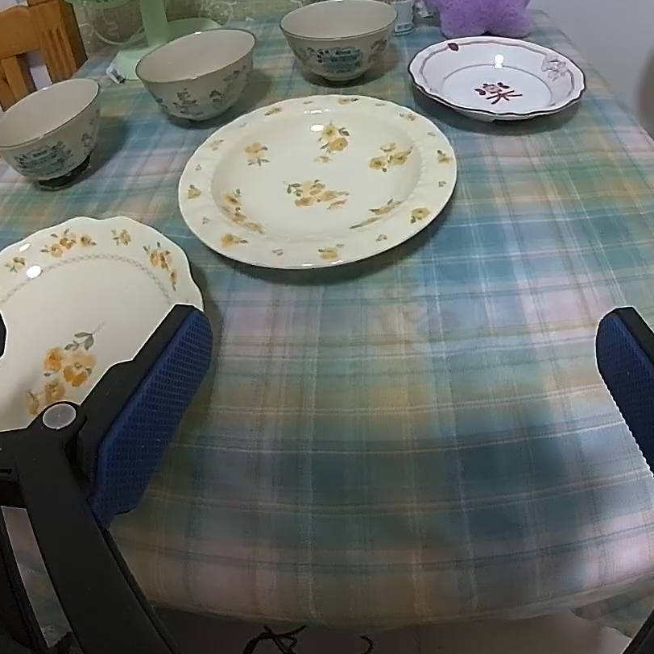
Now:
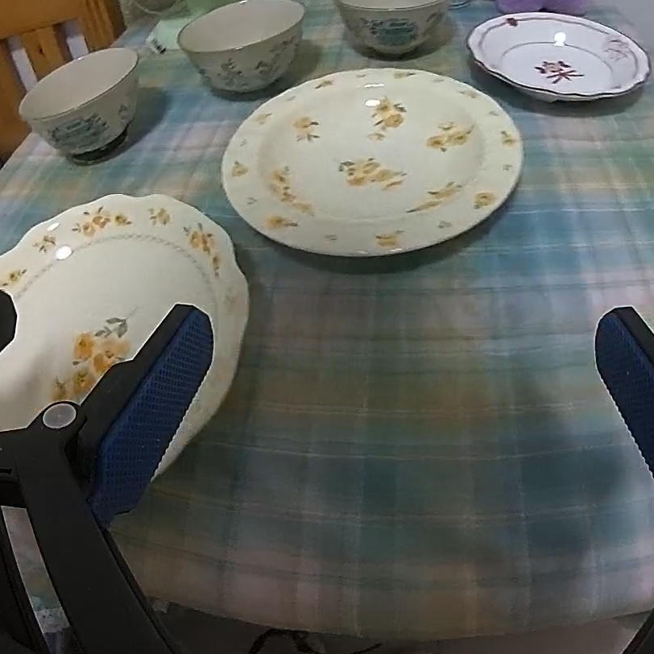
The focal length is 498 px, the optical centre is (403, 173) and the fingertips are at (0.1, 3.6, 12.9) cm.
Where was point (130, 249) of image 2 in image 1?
[95, 268]
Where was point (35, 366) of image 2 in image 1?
[8, 380]
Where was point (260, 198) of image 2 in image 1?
[213, 218]
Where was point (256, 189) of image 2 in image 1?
[210, 210]
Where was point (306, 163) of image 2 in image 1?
[256, 185]
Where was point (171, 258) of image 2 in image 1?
[133, 276]
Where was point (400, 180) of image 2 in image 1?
[344, 200]
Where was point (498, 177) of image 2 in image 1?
[434, 193]
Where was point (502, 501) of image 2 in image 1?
[445, 490]
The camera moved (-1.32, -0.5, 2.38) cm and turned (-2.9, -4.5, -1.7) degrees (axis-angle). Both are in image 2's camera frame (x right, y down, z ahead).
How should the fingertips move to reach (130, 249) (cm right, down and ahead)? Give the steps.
In image 1: (95, 268)
Lens distortion: too large to triangulate
Estimated depth ≈ 29.7 cm
Right of the camera ≈ -18.5 cm
Down from the camera ≈ 5.1 cm
Offset = (right, down, depth) - fingertips = (-18.5, 5.1, 29.7) - (0.1, 3.6, 12.9) = (-18.6, 1.5, 16.8) cm
Would closing now pinch that exact spot? no
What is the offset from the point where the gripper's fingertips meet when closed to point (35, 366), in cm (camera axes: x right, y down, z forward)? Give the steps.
In image 1: (8, 380)
Lens distortion: too large to triangulate
Estimated depth ≈ 22.9 cm
Right of the camera ≈ -23.0 cm
Down from the camera ≈ 12.1 cm
Offset = (right, down, depth) - fingertips = (-23.0, 12.1, 22.9) - (0.1, 3.6, 12.9) = (-23.1, 8.5, 10.0) cm
Would closing now pinch that exact spot? no
